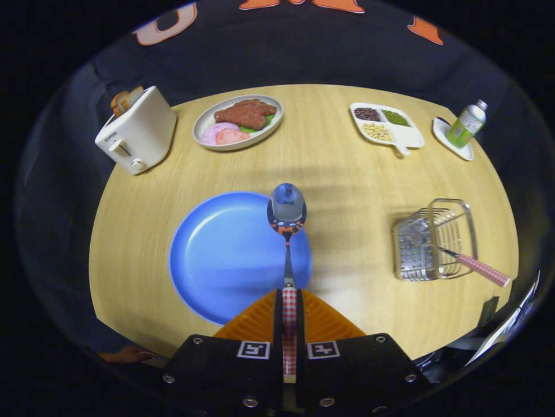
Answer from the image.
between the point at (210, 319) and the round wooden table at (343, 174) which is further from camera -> Probably the round wooden table at (343, 174).
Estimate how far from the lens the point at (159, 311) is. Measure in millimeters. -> I'd say 244 mm.
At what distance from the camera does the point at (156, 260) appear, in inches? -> Depth: 11.1 in.
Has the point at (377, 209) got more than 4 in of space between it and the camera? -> yep
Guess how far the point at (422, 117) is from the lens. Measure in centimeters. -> It's 34.3 cm away.
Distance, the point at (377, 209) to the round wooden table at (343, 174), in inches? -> About 3.5 in apart.
